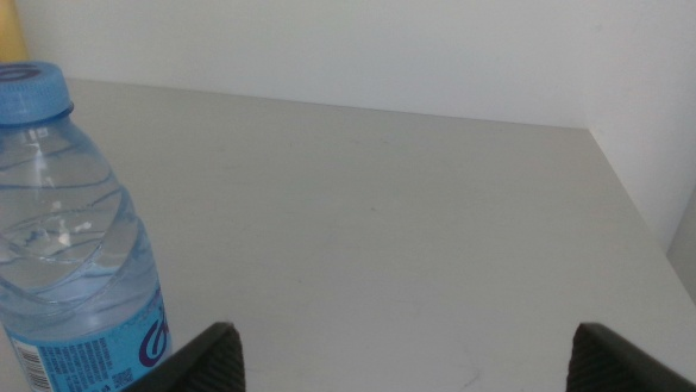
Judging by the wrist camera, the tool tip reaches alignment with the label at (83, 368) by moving down.
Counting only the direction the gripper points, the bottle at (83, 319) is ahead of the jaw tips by 0.086 m.
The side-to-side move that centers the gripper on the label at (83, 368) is 0.130 m to the left.
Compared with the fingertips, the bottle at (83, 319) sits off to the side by 0.124 m to the left.
